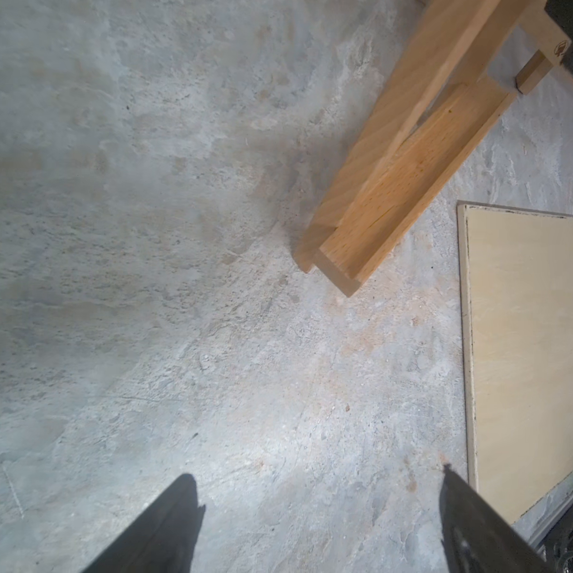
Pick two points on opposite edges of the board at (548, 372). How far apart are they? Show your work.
Actual size ≈ 29.8 cm
Edge pixels: (544, 213), (551, 487)
Apparent size = √((551 − 544)² + (487 − 213)²) = 274 px
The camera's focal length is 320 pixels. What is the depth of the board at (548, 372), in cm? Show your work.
Depth = focal length × actual size / apparent size = 320 × 29.8 / 274 = 34.8 cm
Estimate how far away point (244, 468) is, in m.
0.18
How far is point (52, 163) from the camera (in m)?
0.13
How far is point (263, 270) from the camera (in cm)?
18.3
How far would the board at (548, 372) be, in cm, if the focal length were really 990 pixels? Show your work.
Depth = focal length × actual size / apparent size = 990 × 29.8 / 274 = 107.7 cm
